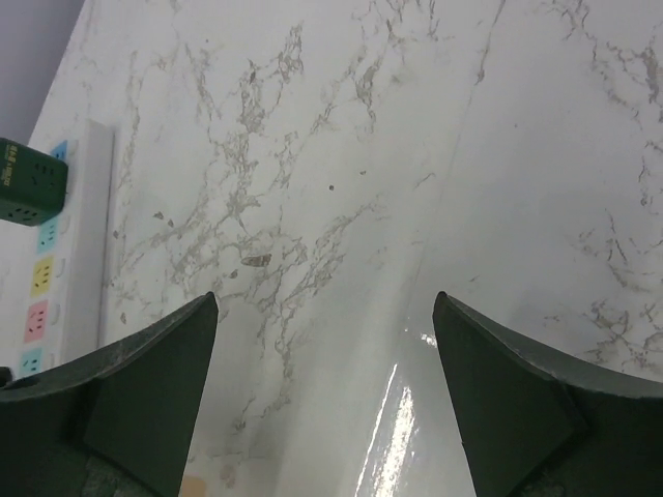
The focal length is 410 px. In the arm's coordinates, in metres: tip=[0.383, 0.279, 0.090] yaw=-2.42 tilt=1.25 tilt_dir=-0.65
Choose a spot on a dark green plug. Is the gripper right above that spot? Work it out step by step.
Dark green plug: pixel (33, 176)
Spot straight below the gripper: (400, 329)
Offset right in the image ≈ -0.313 m
Offset up in the image ≈ 0.151 m
Image right, in the arm's axes = (cos(yaw), sin(yaw)) = (cos(-2.42), sin(-2.42)) = (-0.751, -0.661)
Image up, in the arm's axes = (-sin(yaw), cos(yaw)) = (0.661, -0.751)
Move = offset right × image right + offset up × image up = -0.313 × (-0.751, -0.661) + 0.151 × (0.661, -0.751) = (0.335, 0.093) m
Goal = tip + move = (0.383, 0.279) + (0.335, 0.093) = (0.718, 0.372) m
Length of the move = √(0.335² + 0.093²) = 0.348 m
Lined up (within 0.02 m)? 0.348 ≥ 0.02, so no
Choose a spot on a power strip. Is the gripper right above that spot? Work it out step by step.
Power strip: pixel (60, 331)
Spot straight below the gripper: (400, 329)
Offset right in the image ≈ -0.282 m
Offset up in the image ≈ 0.015 m
Image right, in the arm's axes = (cos(yaw), sin(yaw)) = (cos(-2.42), sin(-2.42)) = (-0.751, -0.661)
Image up, in the arm's axes = (-sin(yaw), cos(yaw)) = (0.661, -0.751)
Move = offset right × image right + offset up × image up = -0.282 × (-0.751, -0.661) + 0.015 × (0.661, -0.751) = (0.222, 0.175) m
Goal = tip + move = (0.383, 0.279) + (0.222, 0.175) = (0.605, 0.454) m
Length of the move = √(0.222² + 0.175²) = 0.283 m
Lined up (within 0.02 m)? 0.283 ≥ 0.02, so no
